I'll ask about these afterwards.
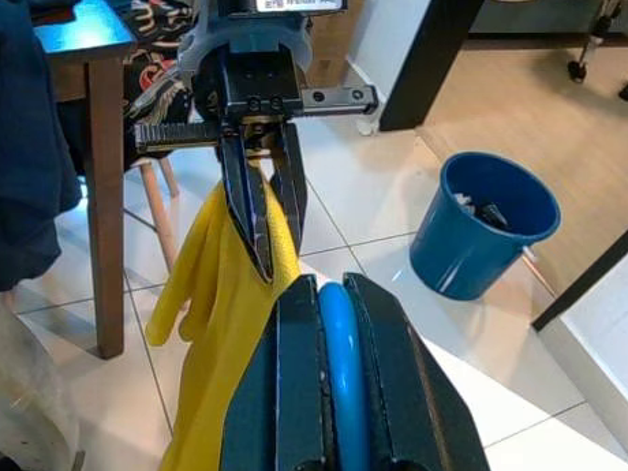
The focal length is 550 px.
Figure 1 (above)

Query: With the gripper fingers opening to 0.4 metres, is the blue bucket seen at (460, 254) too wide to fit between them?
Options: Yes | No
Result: No
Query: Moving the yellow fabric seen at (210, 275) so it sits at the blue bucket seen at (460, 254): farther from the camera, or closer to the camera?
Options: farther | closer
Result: farther
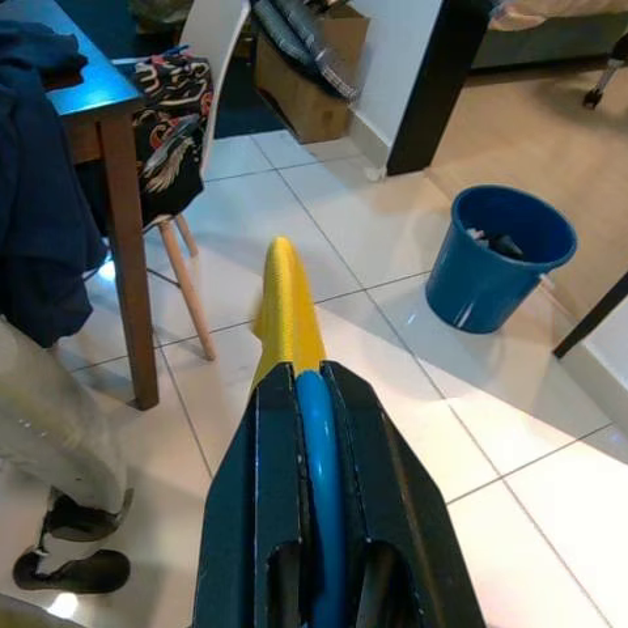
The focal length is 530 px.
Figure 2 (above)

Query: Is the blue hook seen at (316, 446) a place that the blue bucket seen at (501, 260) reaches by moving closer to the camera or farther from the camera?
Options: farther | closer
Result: closer
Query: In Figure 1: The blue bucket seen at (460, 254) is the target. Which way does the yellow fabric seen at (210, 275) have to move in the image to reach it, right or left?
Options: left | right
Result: right
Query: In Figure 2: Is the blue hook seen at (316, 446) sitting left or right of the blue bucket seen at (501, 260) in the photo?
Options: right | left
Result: left
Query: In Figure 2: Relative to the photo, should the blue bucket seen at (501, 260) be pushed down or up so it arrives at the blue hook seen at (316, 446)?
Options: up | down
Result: down
